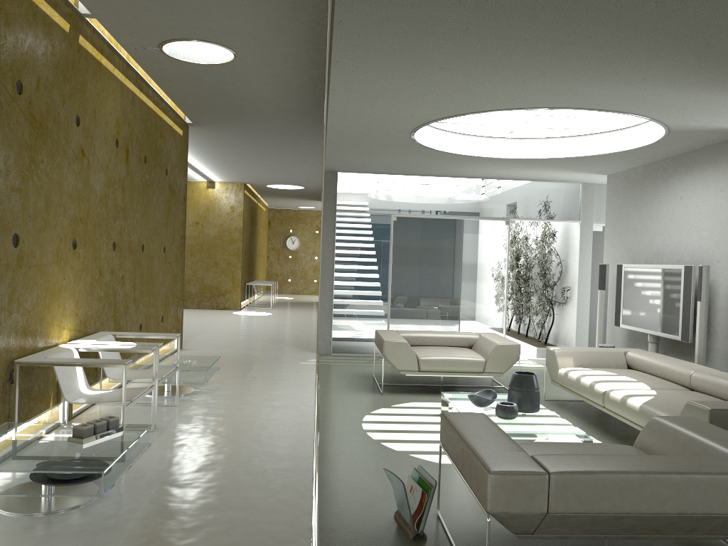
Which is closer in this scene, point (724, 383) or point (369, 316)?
point (724, 383)

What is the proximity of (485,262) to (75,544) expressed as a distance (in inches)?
288

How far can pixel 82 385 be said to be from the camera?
465cm

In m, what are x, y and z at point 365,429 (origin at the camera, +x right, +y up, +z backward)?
(0.01, -1.30, -5.22)

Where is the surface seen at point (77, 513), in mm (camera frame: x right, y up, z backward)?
(-1524, -1279, -3350)

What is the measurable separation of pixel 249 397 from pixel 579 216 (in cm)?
588

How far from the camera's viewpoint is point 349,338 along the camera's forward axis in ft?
30.7

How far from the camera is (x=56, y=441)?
360cm

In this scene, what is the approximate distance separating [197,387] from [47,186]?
2.83 meters

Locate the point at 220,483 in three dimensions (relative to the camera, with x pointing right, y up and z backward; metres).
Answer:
(-0.88, -1.29, -3.86)

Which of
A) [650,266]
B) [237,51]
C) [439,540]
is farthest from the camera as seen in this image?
[650,266]

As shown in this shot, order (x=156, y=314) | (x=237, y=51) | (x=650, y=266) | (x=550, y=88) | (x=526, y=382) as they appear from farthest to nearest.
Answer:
1. (x=156, y=314)
2. (x=650, y=266)
3. (x=237, y=51)
4. (x=526, y=382)
5. (x=550, y=88)

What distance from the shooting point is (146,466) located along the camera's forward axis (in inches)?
162

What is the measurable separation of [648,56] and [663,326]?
149 inches

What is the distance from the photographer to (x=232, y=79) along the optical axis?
6.79 meters

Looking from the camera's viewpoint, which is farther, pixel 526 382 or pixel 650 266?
pixel 650 266

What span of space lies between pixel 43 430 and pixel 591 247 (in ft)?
26.3

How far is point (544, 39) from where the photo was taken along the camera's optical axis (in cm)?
361

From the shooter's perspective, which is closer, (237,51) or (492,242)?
(237,51)

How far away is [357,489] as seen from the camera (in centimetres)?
385

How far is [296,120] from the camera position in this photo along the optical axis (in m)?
8.70

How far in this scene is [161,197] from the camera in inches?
309

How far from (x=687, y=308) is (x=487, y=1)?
4.49 meters
